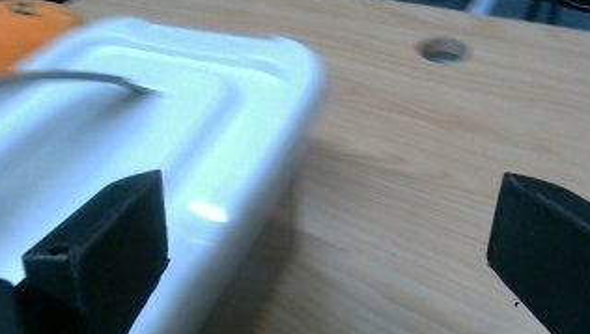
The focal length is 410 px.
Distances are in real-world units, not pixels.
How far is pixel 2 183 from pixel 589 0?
3.547 feet

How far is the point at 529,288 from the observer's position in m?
0.086

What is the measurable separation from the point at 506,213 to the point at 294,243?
0.197m

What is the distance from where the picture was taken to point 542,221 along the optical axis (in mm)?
82

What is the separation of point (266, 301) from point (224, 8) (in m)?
0.418

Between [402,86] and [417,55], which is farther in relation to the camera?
[417,55]

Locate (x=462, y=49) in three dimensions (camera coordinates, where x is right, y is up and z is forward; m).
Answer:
(0.169, 0.119, 0.415)

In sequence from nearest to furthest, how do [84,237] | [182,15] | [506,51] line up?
1. [84,237]
2. [506,51]
3. [182,15]

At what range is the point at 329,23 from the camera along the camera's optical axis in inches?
18.95

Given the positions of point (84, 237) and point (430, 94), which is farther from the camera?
point (430, 94)

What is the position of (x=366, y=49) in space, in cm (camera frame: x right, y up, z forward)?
(7.6, 12.4, 43.4)

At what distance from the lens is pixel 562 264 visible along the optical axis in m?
0.077

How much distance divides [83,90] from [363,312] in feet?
0.681

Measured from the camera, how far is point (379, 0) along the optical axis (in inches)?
19.97

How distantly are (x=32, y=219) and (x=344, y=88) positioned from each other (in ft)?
0.919

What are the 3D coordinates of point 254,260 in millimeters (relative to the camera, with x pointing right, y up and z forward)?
(-27, -63, 271)

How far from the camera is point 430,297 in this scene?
242mm

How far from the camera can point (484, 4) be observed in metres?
1.674

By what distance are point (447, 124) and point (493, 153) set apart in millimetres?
46

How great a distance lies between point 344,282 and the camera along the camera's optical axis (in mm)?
254

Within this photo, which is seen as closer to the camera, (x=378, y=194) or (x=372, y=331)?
(x=372, y=331)

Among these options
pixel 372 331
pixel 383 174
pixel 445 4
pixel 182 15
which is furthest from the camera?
pixel 445 4

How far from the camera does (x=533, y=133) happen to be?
326 millimetres
